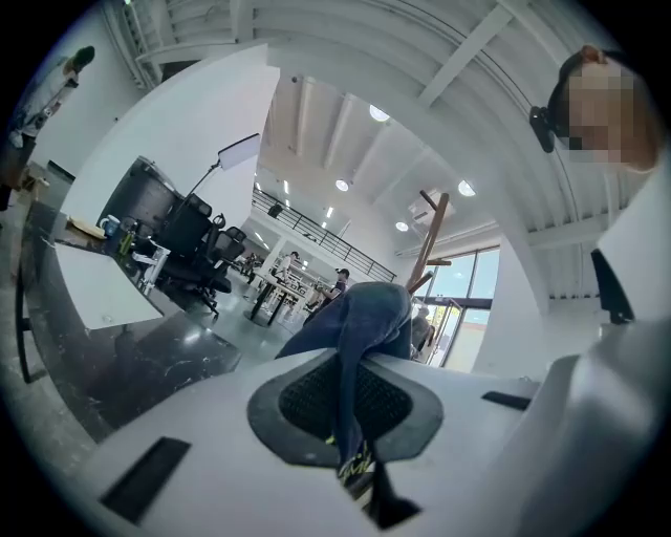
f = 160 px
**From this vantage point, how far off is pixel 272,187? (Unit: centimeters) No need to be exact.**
611

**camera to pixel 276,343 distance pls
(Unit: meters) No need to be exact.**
2.25

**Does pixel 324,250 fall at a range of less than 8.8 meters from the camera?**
yes

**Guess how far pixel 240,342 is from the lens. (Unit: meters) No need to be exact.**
1.66

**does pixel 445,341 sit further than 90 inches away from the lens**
yes

